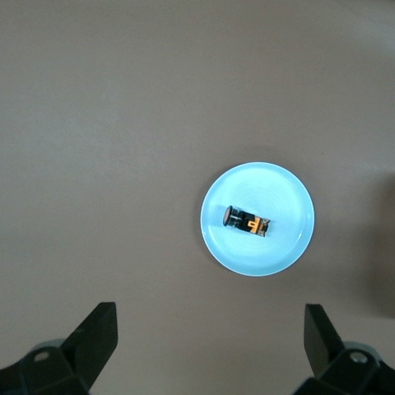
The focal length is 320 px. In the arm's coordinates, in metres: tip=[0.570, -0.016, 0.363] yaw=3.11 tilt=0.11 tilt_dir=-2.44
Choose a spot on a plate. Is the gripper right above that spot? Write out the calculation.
Plate: pixel (281, 247)
Spot straight below the gripper: (207, 236)
Gap right in the picture ≈ 0.124 m
Gap up in the picture ≈ -0.024 m
Picture right, in the arm's axes = (cos(yaw), sin(yaw)) = (cos(3.11), sin(3.11)) = (-1.000, 0.032)
Picture up, in the arm's axes = (-sin(yaw), cos(yaw)) = (-0.032, -1.000)
Move = gap right × picture right + gap up × picture up = 0.124 × (-1.000, 0.032) + (-0.024) × (-0.032, -1.000) = (-0.123, 0.028) m
Goal = tip + move = (0.570, -0.016) + (-0.123, 0.028) = (0.447, 0.012) m
Length of the move = √((-0.123)² + 0.028²) = 0.126 m
Lined up (within 0.02 m)? 0.126 ≥ 0.02, so no
